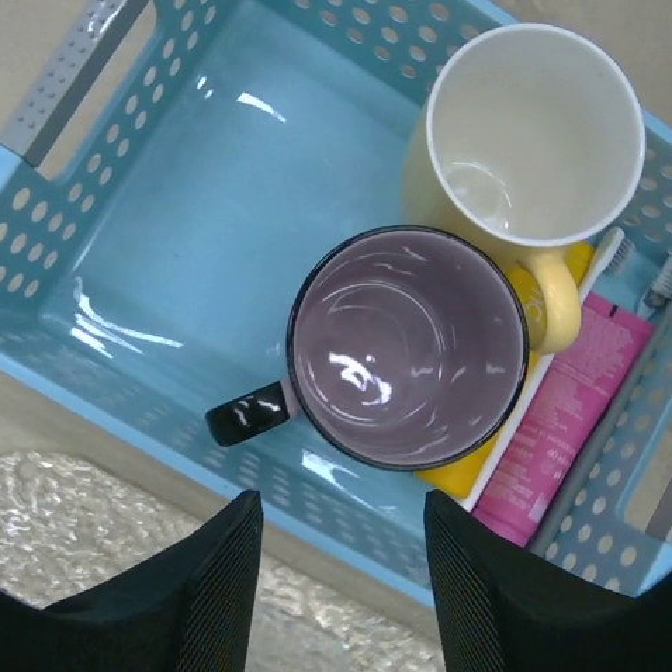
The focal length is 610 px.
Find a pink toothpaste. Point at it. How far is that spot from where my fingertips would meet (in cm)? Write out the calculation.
Where the fingertips would meet: at (344, 495), depth ≈ 14.6 cm
Pink toothpaste: at (589, 369), depth ≈ 30.4 cm
Forward = object depth - fingertip depth = 30.4 - 14.6 = 15.8 cm
Right of the fingertips ≈ 12.0 cm
Down from the fingertips ≈ -2.4 cm
Distance = sqrt(forward^2 + right^2 + down^2) = sqrt(15.8^2 + 12.0^2 + (-2.4)^2) = 20.0 cm
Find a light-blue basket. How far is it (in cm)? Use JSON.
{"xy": [108, 274], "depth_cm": 28.8}
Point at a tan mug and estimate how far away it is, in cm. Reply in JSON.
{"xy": [527, 144], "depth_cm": 25.2}
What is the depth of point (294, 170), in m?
0.302
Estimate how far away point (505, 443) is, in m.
0.298
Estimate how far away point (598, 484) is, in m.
0.293
